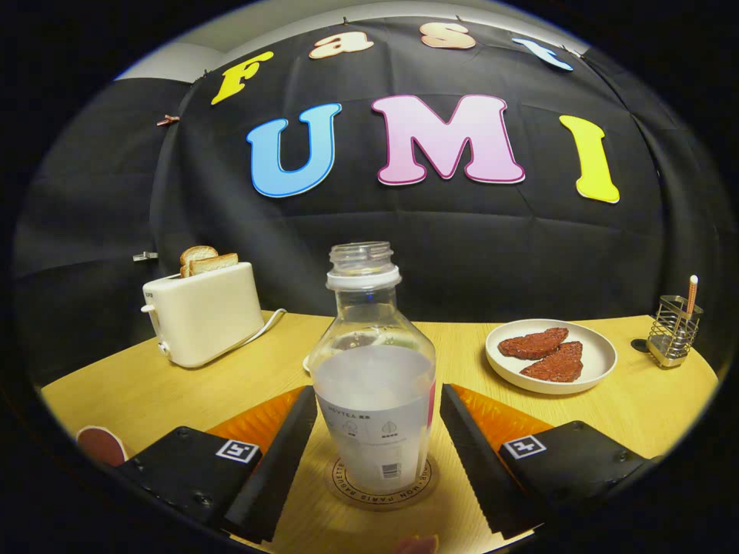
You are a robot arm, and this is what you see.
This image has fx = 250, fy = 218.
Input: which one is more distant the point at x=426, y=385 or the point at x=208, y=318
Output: point at x=208, y=318
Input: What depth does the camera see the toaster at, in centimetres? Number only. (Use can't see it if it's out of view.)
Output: 34.5
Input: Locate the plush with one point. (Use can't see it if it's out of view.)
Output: can't see it
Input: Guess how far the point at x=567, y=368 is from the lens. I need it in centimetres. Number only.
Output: 22.0
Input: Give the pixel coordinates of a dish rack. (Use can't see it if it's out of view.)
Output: can't see it
